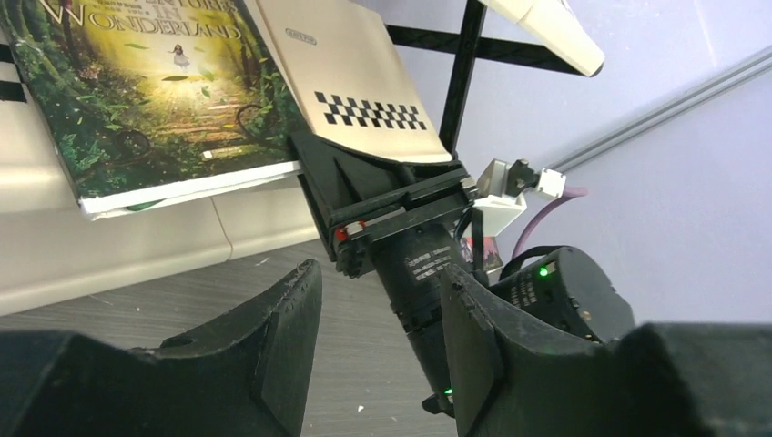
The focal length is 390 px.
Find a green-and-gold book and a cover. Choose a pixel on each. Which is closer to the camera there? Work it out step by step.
Green-and-gold book: pixel (154, 81), depth ≈ 23.5 cm
Cover: pixel (347, 73), depth ≈ 43.6 cm
Depths: 23.5 < 43.6
Closer to the camera: green-and-gold book
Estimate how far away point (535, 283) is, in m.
0.19
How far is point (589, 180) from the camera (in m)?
0.94
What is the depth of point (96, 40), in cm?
22.3
